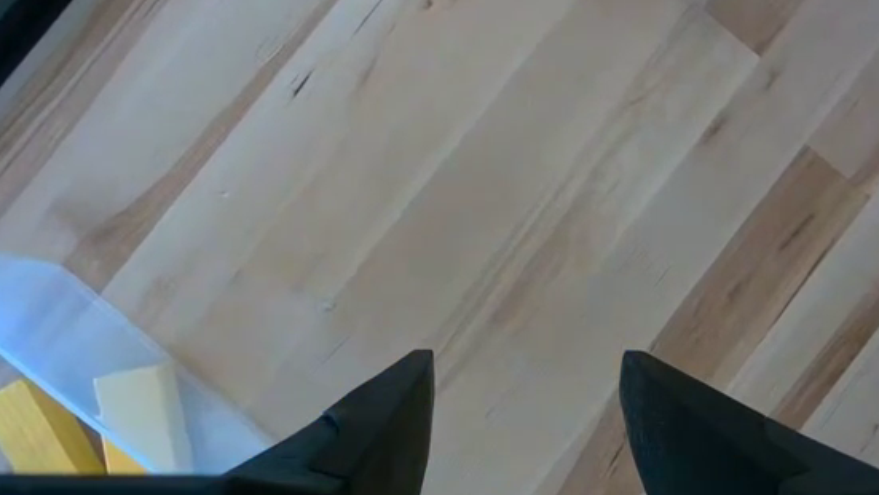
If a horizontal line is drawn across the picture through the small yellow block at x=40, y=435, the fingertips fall above it.
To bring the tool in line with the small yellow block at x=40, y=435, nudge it left.
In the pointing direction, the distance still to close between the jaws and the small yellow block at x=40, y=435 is 3.6in.
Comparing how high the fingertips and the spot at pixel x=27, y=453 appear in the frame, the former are higher.
